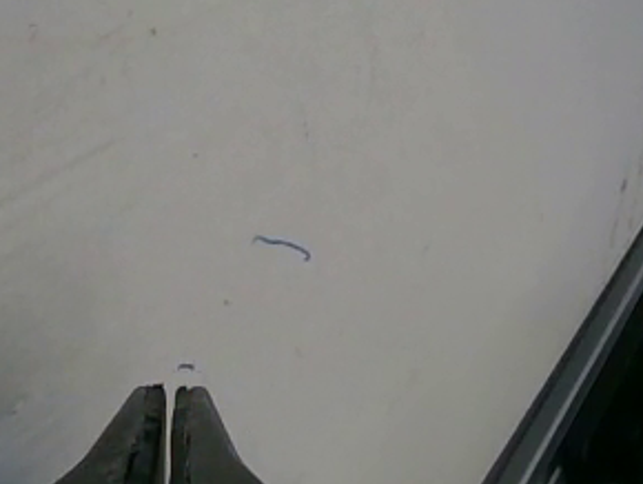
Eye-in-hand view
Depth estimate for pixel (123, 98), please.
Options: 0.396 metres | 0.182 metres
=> 0.182 metres
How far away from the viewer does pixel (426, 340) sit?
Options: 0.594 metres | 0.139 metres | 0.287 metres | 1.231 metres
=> 0.287 metres
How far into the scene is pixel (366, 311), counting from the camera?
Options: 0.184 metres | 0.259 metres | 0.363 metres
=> 0.259 metres
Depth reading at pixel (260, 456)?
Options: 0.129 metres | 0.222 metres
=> 0.222 metres
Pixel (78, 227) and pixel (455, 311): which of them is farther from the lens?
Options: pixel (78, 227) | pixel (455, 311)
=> pixel (455, 311)
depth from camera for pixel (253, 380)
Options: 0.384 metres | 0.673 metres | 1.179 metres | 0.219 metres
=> 0.219 metres
